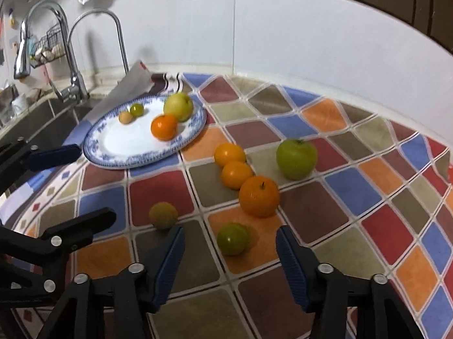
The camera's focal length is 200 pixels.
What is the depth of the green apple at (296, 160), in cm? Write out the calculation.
Actual size ≈ 4.7 cm
Opposite edges: (296, 139), (296, 180)
Size in the image = 180 − 139 = 41 px
Distance = focal length × actual size / size in the image = 200 × 4.7 / 41 = 22.9 cm
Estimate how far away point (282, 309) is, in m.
0.135
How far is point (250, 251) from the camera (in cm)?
17.5
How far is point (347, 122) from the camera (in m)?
0.320
